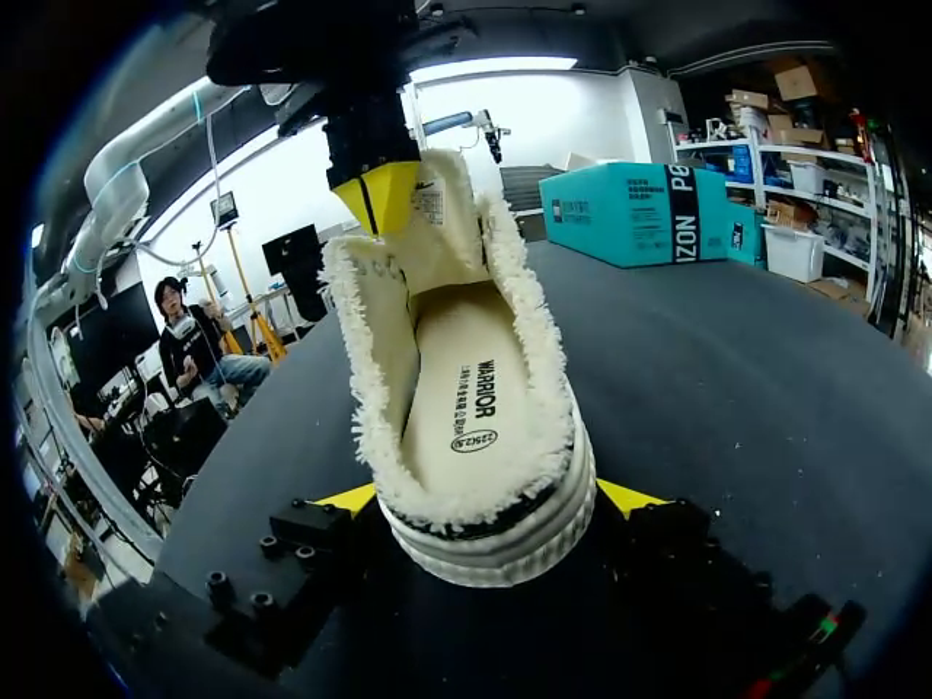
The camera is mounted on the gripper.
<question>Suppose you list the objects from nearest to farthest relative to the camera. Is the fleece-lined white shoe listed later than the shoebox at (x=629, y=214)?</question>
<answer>No</answer>
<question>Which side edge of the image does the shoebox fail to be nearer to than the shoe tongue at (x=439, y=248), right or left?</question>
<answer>Left</answer>
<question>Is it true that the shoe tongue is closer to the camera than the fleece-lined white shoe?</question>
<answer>No</answer>
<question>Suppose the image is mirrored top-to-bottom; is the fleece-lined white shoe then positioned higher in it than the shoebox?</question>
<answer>Yes</answer>
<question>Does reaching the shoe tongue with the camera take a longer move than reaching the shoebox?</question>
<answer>No</answer>
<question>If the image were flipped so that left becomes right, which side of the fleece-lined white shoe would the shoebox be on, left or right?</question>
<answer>Left</answer>
